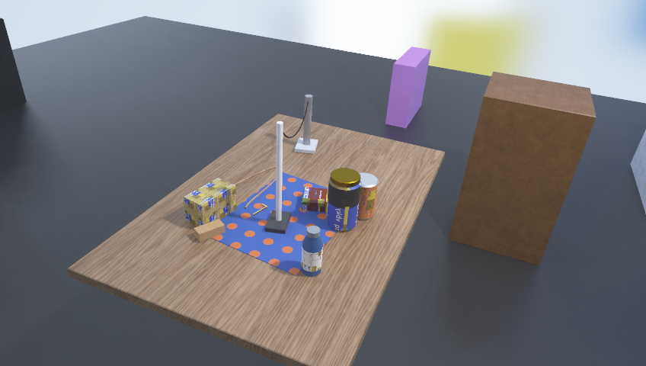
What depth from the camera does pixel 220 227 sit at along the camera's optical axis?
1200 mm

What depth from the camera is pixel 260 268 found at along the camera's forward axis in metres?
1.11

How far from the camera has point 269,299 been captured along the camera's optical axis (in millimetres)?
1030

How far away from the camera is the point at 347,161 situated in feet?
5.21

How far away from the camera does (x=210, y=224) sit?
1202mm

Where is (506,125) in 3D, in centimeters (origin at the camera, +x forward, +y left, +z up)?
(221.2, -85.8, 26.8)

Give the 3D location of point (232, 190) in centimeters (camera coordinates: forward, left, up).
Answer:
(126.6, 24.1, -1.9)

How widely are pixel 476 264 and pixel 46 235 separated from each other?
88.02 inches

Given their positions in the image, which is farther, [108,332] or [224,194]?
[108,332]

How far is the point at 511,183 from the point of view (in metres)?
2.33

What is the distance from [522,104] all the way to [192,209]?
5.265 ft

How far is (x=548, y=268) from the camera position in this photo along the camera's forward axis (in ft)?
8.11

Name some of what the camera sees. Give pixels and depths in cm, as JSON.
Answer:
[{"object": "bottle", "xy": [311, 252], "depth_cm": 105.9}, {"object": "box", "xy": [315, 199], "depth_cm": 132.1}, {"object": "jar", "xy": [343, 199], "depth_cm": 119.2}]

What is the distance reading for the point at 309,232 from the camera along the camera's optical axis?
104.6 centimetres

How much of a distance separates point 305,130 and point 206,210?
52.9 centimetres

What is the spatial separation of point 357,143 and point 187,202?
711mm

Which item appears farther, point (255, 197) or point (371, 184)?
point (255, 197)

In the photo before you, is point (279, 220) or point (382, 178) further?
point (382, 178)
